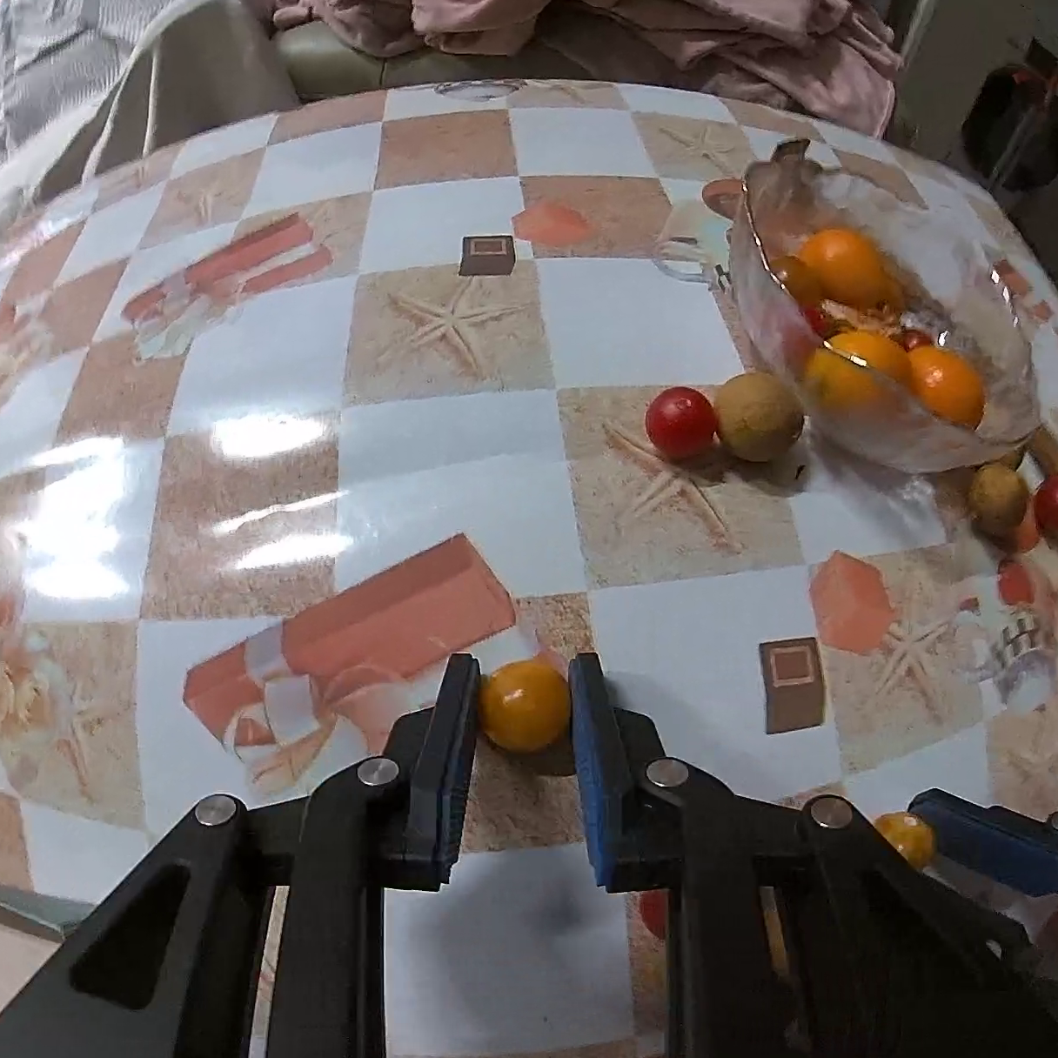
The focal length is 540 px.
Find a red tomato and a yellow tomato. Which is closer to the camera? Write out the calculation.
Red tomato: at (681, 422), depth ≈ 14.0 cm
Yellow tomato: at (526, 705), depth ≈ 11.3 cm
Comparison: 11.3 < 14.0
Answer: yellow tomato
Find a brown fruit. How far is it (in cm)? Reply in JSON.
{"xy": [759, 414], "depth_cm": 13.5}
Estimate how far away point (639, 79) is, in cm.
47.1
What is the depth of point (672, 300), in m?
0.18
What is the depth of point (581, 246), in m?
0.19
